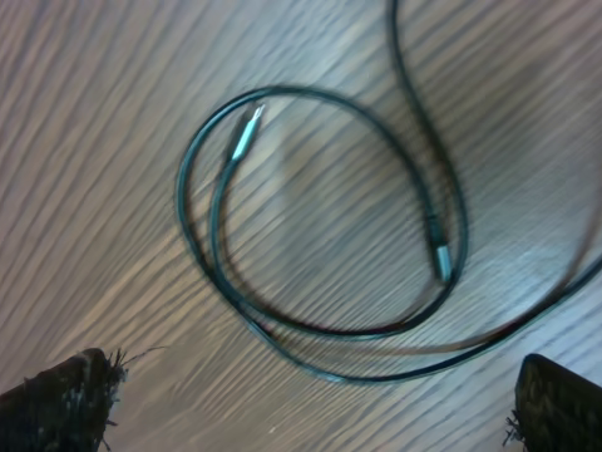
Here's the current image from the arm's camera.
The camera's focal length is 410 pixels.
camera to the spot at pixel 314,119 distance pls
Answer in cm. Roughly 20.1 cm from the viewpoint.
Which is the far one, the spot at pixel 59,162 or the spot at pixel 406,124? The spot at pixel 59,162 is deeper.
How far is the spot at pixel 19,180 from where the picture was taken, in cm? 24.2 cm, roughly.
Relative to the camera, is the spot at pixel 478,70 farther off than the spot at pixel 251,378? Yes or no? no
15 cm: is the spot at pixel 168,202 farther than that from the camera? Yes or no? yes
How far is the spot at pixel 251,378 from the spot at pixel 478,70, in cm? It comes to 21.9 cm.
